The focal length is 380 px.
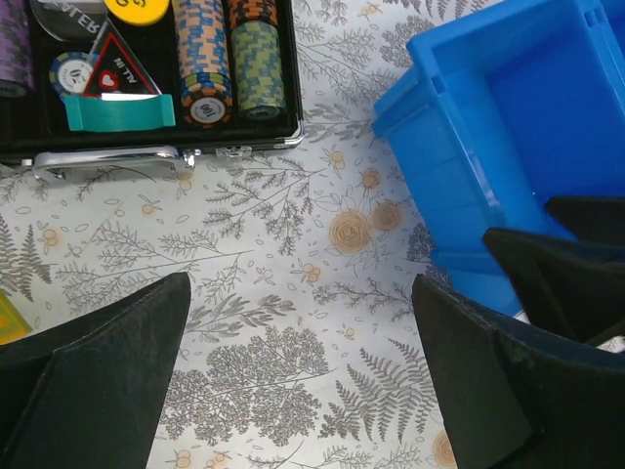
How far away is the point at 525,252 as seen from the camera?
196mm

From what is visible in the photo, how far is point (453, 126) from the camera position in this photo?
0.848 feet

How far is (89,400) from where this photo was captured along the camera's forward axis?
81 millimetres

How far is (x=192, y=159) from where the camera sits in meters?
0.301

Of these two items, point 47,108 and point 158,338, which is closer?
point 158,338

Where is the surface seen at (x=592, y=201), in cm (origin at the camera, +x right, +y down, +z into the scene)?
(16.7, -2.1, 21.9)

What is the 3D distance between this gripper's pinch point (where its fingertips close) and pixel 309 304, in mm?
205

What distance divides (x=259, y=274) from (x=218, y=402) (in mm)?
116

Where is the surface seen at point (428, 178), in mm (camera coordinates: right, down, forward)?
(104, -50, 323)

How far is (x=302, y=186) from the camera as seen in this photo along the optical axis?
0.351 metres

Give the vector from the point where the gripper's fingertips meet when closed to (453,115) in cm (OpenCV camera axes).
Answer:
(10.3, -10.1, 11.0)

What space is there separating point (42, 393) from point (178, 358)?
10.89 inches

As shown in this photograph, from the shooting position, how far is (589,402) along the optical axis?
0.058m

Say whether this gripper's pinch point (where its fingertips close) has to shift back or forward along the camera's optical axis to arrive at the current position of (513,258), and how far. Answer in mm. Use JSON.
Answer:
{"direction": "forward", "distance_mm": 56}

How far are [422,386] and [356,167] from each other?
0.221 metres

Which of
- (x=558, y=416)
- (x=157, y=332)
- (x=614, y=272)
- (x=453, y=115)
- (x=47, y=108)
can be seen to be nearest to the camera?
(x=558, y=416)

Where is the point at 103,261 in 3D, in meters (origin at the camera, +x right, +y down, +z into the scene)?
(-0.167, 0.019, 0.315)

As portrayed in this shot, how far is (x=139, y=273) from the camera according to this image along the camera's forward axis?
321 millimetres

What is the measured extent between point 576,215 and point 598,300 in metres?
0.082

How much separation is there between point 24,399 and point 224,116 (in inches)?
11.27

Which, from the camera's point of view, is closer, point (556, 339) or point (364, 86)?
point (556, 339)

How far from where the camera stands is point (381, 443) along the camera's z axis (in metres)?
0.361

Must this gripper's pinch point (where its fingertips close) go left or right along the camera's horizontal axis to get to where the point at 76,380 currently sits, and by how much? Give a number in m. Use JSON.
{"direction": "left", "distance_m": 0.045}

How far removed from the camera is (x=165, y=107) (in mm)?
296

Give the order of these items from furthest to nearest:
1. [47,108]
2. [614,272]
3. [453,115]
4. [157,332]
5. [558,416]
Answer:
1. [47,108]
2. [453,115]
3. [614,272]
4. [157,332]
5. [558,416]

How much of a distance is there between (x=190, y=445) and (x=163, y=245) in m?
0.172

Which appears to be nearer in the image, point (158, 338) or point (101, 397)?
point (101, 397)
